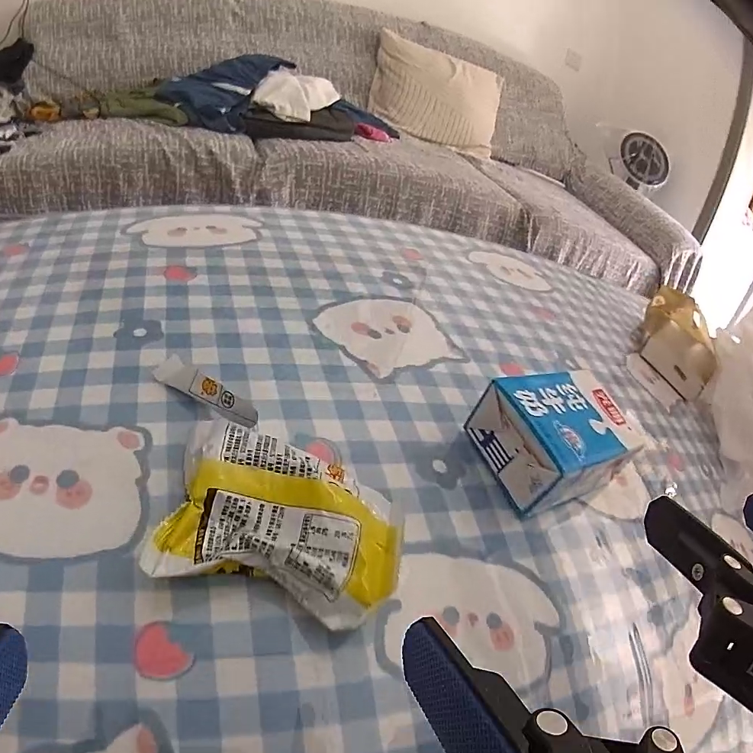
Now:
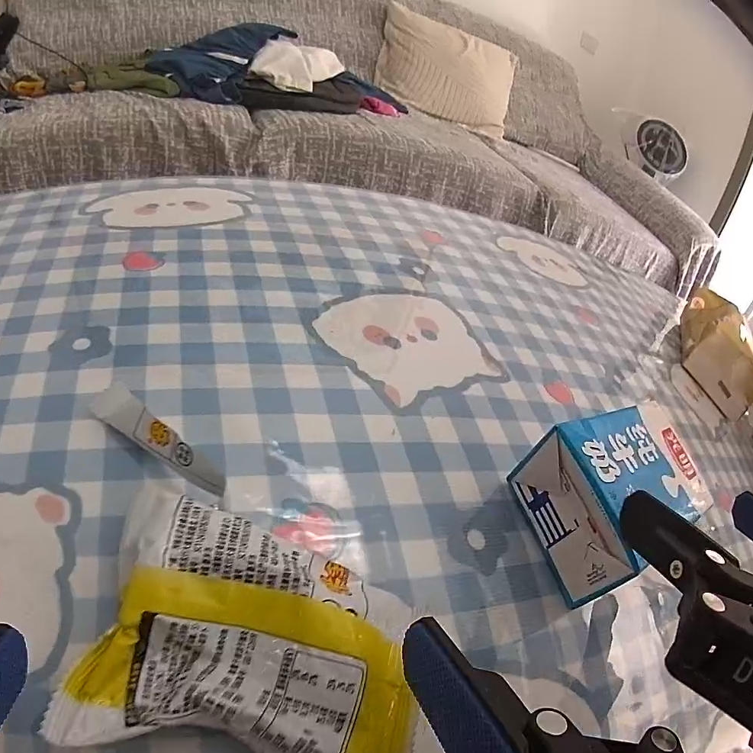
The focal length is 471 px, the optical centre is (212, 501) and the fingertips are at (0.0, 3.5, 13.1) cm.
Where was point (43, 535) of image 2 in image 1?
[125, 457]
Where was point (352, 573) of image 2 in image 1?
[347, 473]
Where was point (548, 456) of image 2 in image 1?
[490, 403]
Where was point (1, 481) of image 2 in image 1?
[87, 422]
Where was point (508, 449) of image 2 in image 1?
[466, 408]
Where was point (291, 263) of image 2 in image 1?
[295, 276]
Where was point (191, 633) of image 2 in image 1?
[240, 505]
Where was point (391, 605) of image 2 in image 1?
[376, 496]
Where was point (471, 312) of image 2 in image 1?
[439, 312]
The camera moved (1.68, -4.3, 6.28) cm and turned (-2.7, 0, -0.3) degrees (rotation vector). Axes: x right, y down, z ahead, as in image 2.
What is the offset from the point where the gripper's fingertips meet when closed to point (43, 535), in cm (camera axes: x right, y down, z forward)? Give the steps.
Same point in image 1: (125, 457)
Lens distortion: small
With the camera's turn undone = (125, 457) rotated by (2.7, 0, 0.3) degrees = (125, 434)
Disparity in y = 434 − 535 = -101 px
Pixels from centre = 434 − 501 = -67 px
Depth = (focal length × move down − pixels from centre × move ahead) / disparity = (471 × (-4.3) − (-67) × 6.28) / (-101) = (-2025.3 − (-420.76)) / (-101) = -1604.54 / (-101) = 15.9 cm
Right of the camera ≈ -6.0 cm
Down from the camera ≈ 1.2 cm
Offset = (right, down, depth) − fingertips = (-6.0, 1.2, 15.9) − (0.0, 3.5, 13.1) = (-6.0, -2.3, 2.8) cm
Would closing now pinch that exact spot? no
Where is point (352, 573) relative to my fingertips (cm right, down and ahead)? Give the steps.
Same point in image 1: (347, 473)
Lens distortion: small
With the camera's turn undone = (347, 473) rotated by (2.7, 0, 0.3) degrees = (348, 451)
Disparity in y = 451 − 573 = -122 px
Pixels from centre = 451 − 501 = -50 px
Depth = (focal length × move down − pixels from centre × move ahead) / disparity = (471 × (-4.3) − (-50) × 6.28) / (-122) = (-2025.3 − (-314)) / (-122) = -1711.3 / (-122) = 14.0 cm
Right of the camera ≈ 4.4 cm
Down from the camera ≈ 2.2 cm
Offset = (right, down, depth) − fingertips = (4.4, 2.2, 14.0) − (0.0, 3.5, 13.1) = (4.4, -1.3, 0.9) cm
Would closing now pinch that exact spot? maybe
